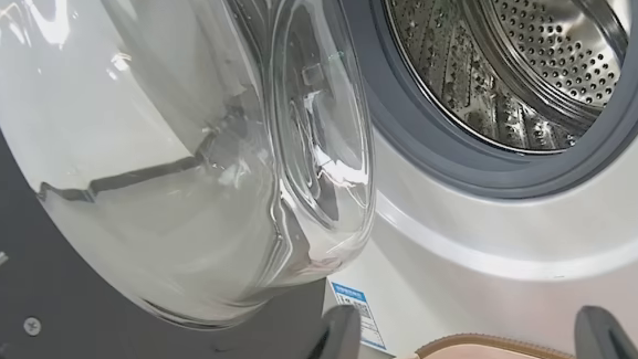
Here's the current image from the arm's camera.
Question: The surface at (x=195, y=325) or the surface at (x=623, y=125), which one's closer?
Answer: the surface at (x=195, y=325)

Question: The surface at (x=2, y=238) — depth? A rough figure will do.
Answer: 25 cm

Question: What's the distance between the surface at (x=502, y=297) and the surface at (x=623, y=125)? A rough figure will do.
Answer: 23 cm

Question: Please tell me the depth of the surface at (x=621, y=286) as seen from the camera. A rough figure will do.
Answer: 42 cm

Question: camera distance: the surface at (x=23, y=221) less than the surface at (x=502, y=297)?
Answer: yes

